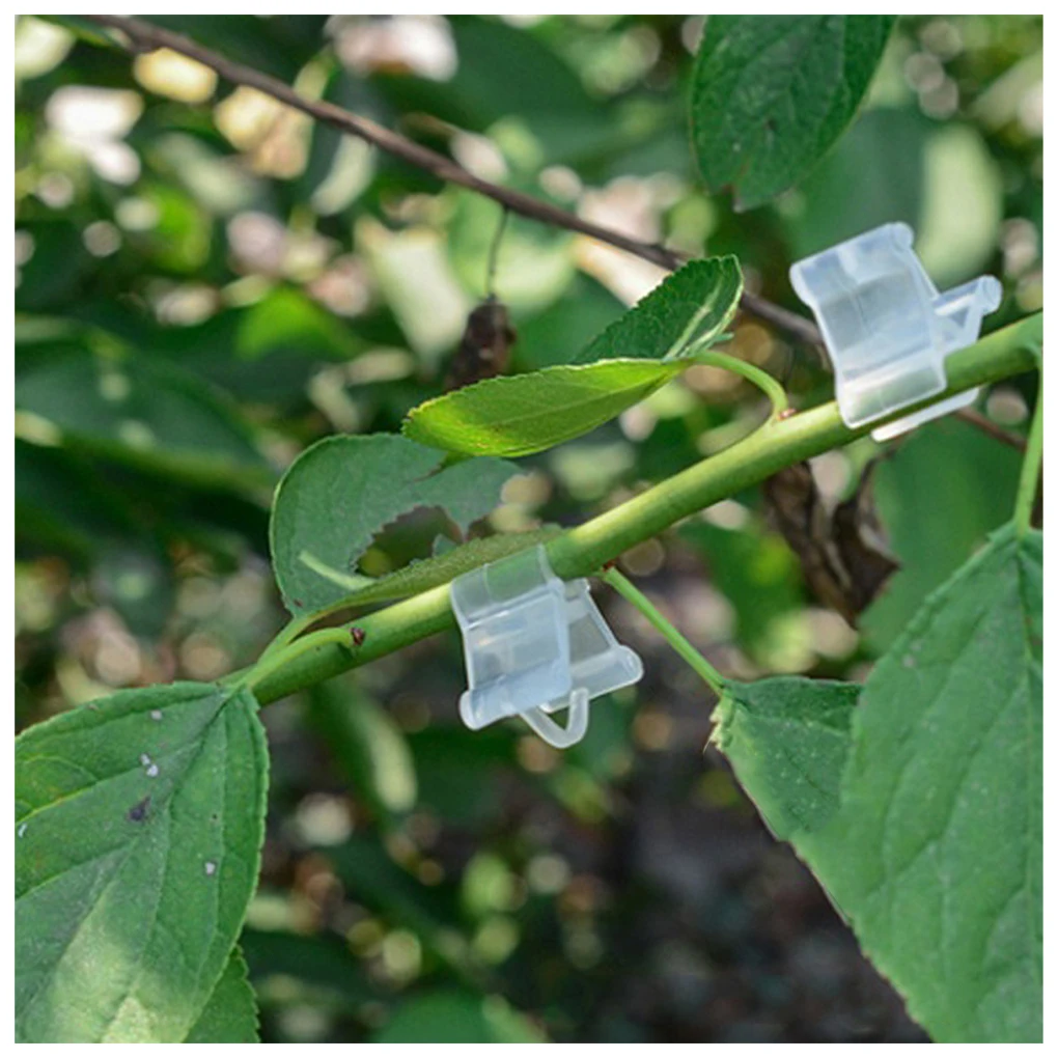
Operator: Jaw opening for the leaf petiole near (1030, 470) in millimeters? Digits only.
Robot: 2
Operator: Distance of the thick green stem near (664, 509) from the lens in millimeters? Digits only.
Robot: 316
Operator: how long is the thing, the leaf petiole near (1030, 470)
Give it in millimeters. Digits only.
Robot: 20
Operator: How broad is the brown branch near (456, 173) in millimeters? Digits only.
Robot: 3
